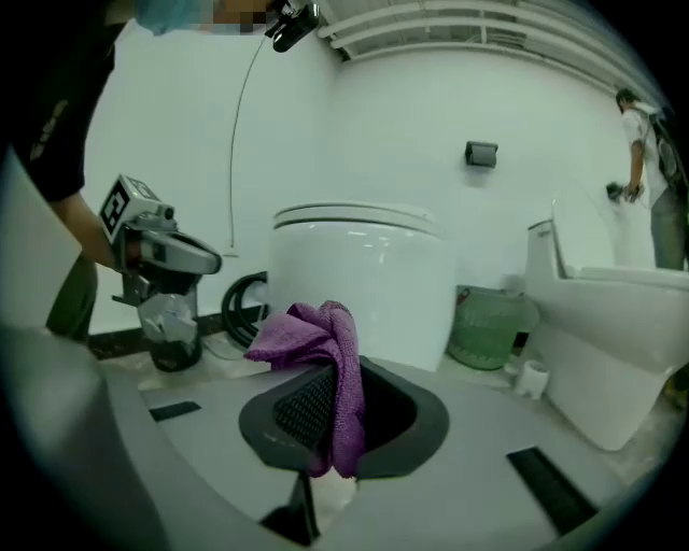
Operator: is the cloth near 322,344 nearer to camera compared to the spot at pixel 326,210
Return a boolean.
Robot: True
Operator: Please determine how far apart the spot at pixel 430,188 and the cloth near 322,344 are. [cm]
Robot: 104.9 cm
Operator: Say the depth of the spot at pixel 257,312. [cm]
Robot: 78.8 cm
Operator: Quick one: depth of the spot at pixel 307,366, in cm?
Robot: 9.0 cm
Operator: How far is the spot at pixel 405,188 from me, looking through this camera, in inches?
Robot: 35.6 in
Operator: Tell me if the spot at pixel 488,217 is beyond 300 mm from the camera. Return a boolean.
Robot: True
